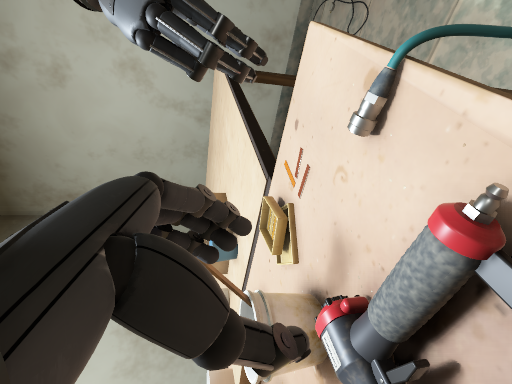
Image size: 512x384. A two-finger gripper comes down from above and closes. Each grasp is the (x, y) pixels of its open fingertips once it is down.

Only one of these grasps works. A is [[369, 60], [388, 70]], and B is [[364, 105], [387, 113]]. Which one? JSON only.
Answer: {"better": "B", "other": "finger_hits_object"}

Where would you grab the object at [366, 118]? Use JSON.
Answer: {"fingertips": [[365, 89], [401, 102]]}

